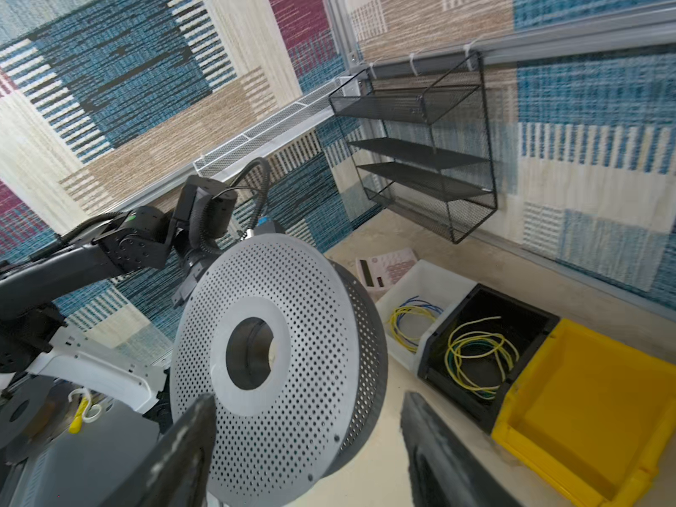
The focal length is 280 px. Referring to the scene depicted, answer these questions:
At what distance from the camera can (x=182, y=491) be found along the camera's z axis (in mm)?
70

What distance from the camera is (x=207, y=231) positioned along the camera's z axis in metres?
0.364

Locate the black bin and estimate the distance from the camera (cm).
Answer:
[431, 347], 47.9 cm

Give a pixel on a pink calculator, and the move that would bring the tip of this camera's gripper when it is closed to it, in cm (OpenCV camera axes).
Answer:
(386, 267), offset (12.7, -1.7, 62.8)

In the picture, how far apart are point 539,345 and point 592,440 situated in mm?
116

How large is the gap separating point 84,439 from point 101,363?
452 millimetres

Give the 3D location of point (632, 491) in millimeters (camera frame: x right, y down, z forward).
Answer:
(283, 216, 310)

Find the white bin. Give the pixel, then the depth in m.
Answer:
(435, 281), 0.605 m

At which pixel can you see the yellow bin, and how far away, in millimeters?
(593, 394), 431 millimeters

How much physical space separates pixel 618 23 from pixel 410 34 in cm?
35.9

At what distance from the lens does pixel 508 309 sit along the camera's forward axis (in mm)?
495

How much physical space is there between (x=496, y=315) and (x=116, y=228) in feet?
1.947

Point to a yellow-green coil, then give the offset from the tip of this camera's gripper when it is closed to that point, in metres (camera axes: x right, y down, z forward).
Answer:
[483, 351], offset (0.251, 0.105, 0.414)

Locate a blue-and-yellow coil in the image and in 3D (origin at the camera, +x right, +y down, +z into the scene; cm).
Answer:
(412, 321), at (14.8, 12.9, 59.9)

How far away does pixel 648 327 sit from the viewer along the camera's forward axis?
47.3cm

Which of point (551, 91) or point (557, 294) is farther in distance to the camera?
point (557, 294)

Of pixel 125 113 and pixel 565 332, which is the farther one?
pixel 125 113

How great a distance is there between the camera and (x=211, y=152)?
661 mm

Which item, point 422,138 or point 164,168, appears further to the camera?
point 422,138

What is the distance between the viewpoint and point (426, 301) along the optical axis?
0.619 metres

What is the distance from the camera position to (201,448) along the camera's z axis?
8.0cm

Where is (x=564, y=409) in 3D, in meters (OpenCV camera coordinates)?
(0.307, 0.200, 0.428)

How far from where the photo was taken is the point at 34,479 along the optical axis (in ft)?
2.080
